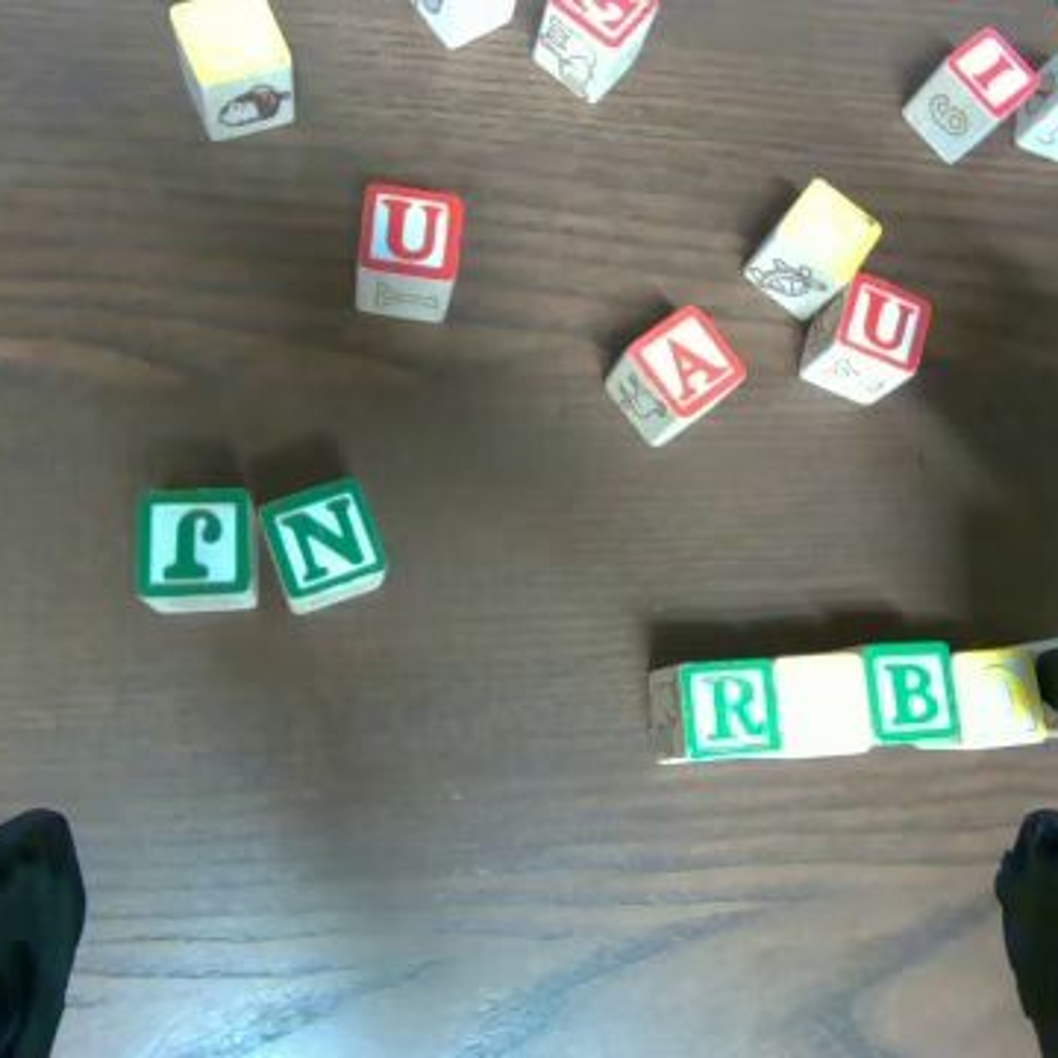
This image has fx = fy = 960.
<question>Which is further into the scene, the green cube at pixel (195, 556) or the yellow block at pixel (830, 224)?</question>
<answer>the yellow block</answer>
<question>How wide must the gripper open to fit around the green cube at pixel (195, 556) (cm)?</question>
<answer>approximately 3.1 centimetres</answer>
